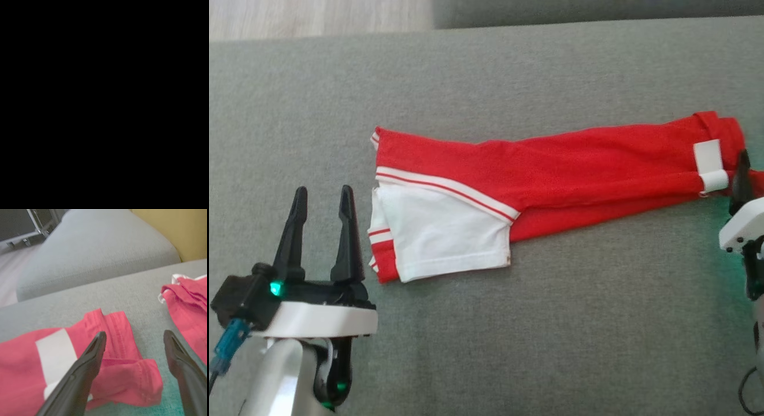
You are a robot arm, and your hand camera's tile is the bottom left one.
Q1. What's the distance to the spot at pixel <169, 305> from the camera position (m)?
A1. About 0.14 m.

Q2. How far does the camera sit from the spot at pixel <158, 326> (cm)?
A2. The spot at pixel <158, 326> sits about 16 cm away.

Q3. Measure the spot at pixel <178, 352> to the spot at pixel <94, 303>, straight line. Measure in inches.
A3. About 7 in.

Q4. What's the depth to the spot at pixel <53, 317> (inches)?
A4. It's about 9 in away.

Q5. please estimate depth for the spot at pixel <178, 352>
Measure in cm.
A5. I'd say 8 cm.

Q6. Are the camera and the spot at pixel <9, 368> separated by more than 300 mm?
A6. Nope

